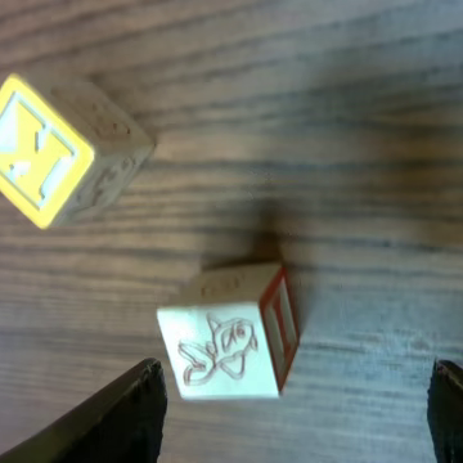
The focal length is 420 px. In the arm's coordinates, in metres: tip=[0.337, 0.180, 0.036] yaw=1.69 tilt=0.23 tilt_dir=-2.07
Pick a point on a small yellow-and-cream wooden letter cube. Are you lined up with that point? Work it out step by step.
Small yellow-and-cream wooden letter cube: pixel (59, 149)
Where the gripper would land: (320, 297)
Error right in the image ≈ -0.065 m
Error up in the image ≈ 0.049 m
Image right, in the arm's axes = (cos(yaw), sin(yaw)) = (cos(1.69), sin(1.69)) = (-0.119, 0.993)
Image up, in the arm's axes = (-sin(yaw), cos(yaw)) = (-0.993, -0.119)
Move = error right · image right + error up · image up = -0.065 · (-0.119, 0.993) + 0.049 · (-0.993, -0.119) = (-0.041, -0.070) m
New position = tip + move = (0.337, 0.180) + (-0.041, -0.070) = (0.296, 0.110) m
Distance to move = √((-0.041)² + (-0.070)²) = 0.081 m
Lined up (within 0.02 m)? 0.081 ≥ 0.02, so no
